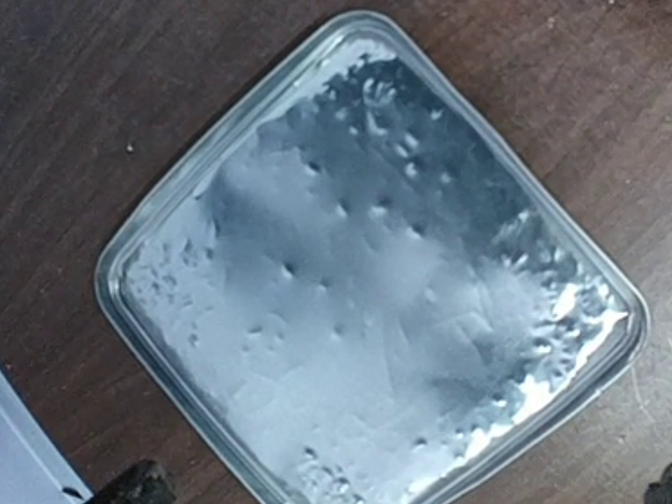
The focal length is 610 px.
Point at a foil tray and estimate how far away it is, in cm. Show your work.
Pixel: (349, 284)
Edges: (211, 129), (506, 462)
Apparent size = √((506 - 211)² + (462 - 129)²) = 445 px
True size ≈ 19.3 cm
Depth = focal length · true size / apparent size = 610 · 19.3 / 445 = 26.5 cm
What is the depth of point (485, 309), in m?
0.245
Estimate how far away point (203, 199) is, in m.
0.260
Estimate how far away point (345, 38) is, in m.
0.251
